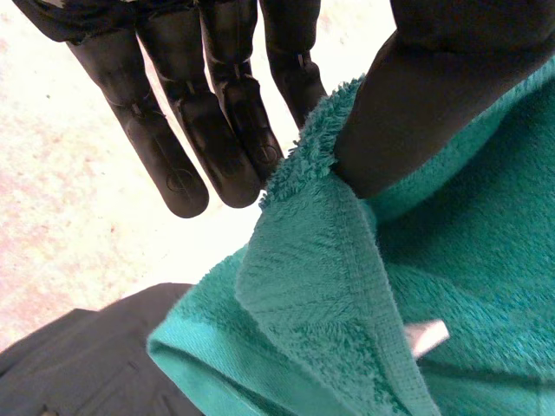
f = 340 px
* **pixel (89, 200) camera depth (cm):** 56
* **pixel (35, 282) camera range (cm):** 54
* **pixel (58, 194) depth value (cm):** 54
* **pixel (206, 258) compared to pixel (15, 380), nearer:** pixel (15, 380)
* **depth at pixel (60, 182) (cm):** 54
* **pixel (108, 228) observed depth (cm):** 58
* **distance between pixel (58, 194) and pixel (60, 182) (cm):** 2
